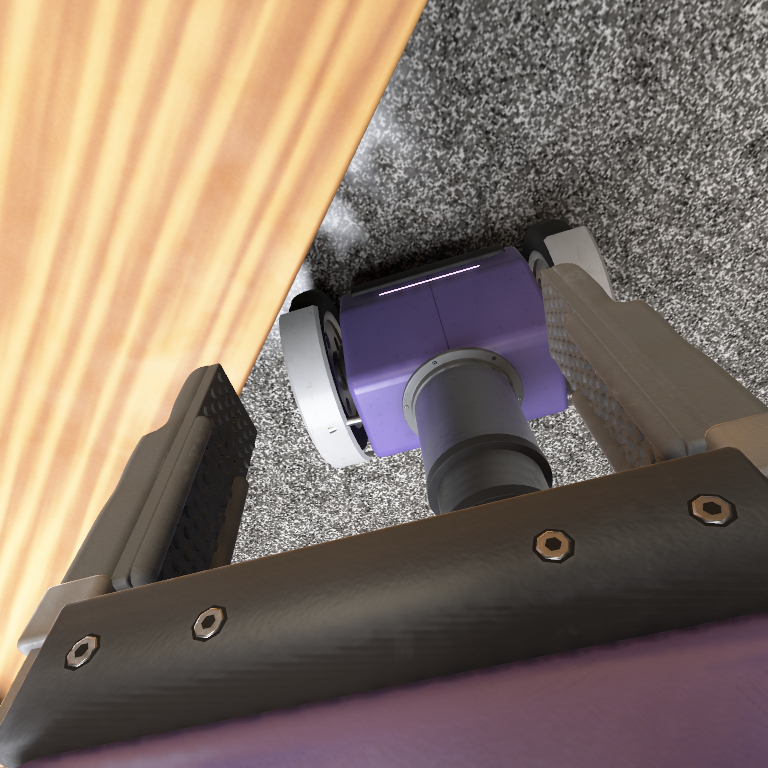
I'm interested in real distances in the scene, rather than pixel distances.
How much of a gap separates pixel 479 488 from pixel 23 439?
0.434 m

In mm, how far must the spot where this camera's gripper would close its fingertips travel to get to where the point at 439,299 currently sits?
732

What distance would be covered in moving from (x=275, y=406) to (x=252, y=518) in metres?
0.413

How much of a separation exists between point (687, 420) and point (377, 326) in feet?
2.605

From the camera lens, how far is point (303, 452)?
1.358 m

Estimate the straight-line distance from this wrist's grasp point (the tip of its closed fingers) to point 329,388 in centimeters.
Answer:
69.3

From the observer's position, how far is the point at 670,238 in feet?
3.560

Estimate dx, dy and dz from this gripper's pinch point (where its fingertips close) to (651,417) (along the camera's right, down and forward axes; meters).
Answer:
(0.044, 0.014, -0.068)

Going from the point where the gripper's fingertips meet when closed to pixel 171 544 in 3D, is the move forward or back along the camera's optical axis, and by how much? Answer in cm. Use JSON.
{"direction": "back", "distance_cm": 4.9}

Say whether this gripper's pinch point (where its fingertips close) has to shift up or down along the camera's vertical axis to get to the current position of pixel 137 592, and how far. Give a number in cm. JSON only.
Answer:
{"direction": "down", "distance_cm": 3.7}

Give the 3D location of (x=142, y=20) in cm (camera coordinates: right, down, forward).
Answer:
(-11.6, -17.5, 24.5)

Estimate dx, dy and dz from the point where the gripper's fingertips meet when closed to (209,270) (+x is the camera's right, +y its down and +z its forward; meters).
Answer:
(-0.109, -0.062, 0.161)

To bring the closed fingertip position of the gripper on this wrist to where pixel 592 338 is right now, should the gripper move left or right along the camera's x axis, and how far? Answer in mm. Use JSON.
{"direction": "right", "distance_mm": 43}

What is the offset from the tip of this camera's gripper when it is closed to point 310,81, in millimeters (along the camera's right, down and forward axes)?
(-39, -148, 109)

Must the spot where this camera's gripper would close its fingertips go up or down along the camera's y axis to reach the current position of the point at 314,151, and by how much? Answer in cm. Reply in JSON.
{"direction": "up", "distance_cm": 12.0}

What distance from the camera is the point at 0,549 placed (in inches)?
17.32

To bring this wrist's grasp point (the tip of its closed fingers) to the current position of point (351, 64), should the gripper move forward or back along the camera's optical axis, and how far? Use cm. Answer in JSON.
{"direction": "forward", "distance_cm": 10.6}

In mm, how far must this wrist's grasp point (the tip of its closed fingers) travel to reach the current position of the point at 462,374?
610

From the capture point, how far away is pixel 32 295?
317 millimetres

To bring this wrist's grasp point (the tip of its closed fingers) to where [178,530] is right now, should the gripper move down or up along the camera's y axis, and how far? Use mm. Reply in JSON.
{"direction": "down", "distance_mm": 39}
